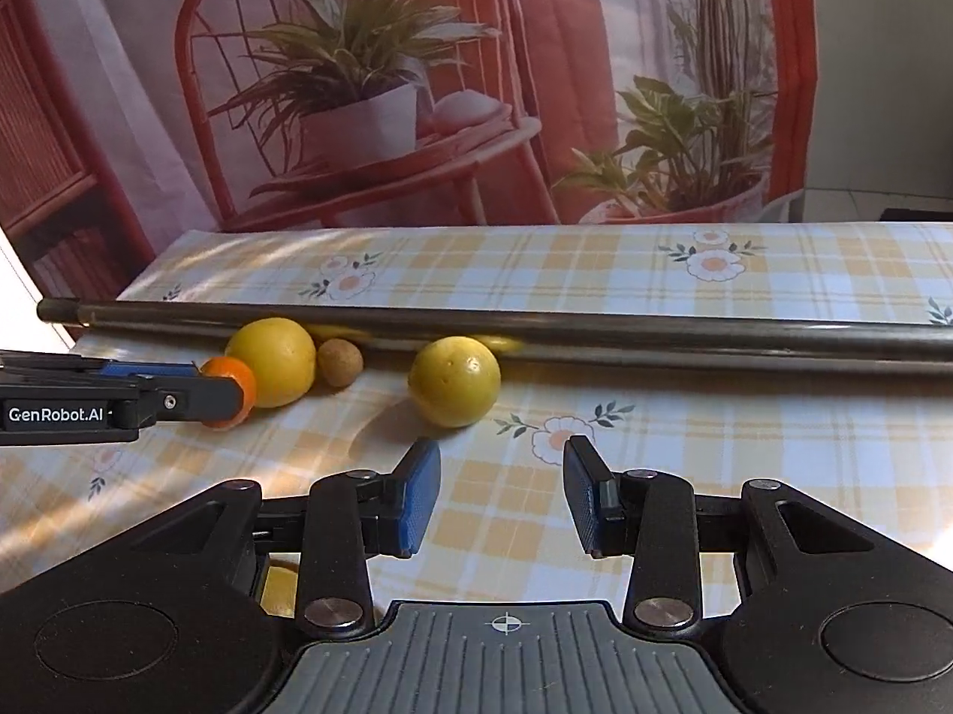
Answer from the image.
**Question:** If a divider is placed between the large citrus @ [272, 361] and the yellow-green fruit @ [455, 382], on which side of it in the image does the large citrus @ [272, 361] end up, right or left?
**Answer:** Left.

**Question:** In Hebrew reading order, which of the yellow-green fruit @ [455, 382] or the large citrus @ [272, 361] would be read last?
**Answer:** The large citrus.

